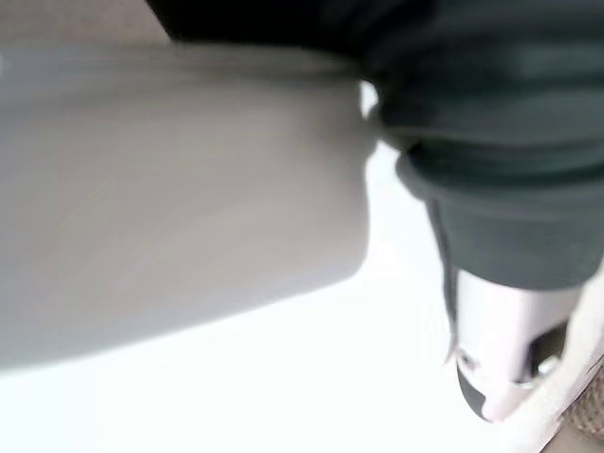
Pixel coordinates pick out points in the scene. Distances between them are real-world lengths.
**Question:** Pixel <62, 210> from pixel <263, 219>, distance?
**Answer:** Approx. 7 cm

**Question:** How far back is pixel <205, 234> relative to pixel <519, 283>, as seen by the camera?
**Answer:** Approx. 2 cm

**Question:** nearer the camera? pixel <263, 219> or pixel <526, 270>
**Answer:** Pixel <526, 270>

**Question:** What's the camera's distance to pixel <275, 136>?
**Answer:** Approx. 12 cm

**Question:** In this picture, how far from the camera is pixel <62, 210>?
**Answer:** Approx. 10 cm

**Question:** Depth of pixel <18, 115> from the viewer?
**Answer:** Approx. 9 cm

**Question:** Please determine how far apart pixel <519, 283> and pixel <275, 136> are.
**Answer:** Approx. 10 cm

